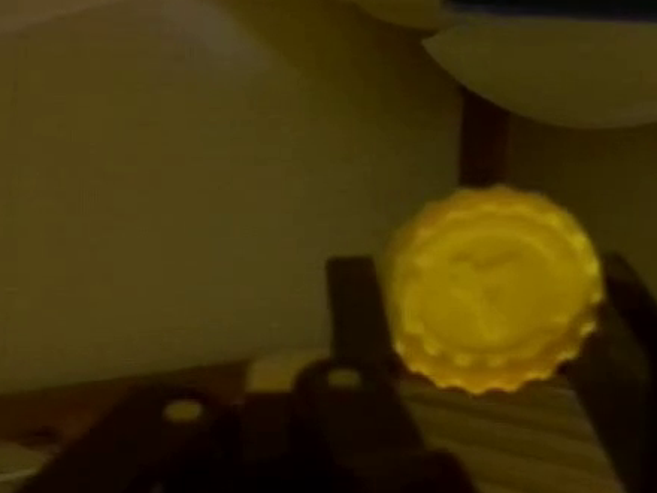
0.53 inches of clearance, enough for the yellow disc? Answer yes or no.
no
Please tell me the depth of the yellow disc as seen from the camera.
It's about 6.0 inches away.
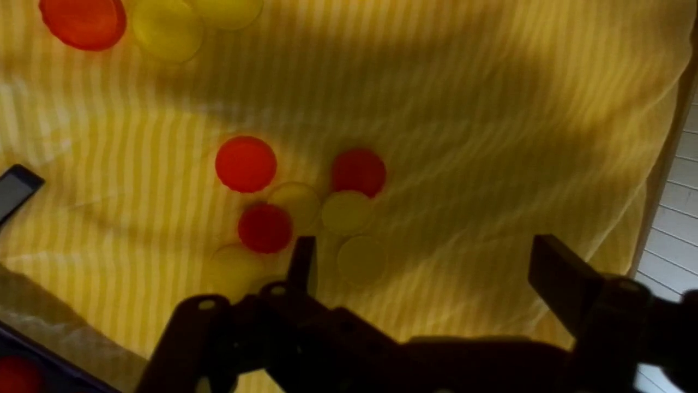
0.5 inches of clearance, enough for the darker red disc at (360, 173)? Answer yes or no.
no
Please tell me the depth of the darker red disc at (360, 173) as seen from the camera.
It's about 8.8 inches away.
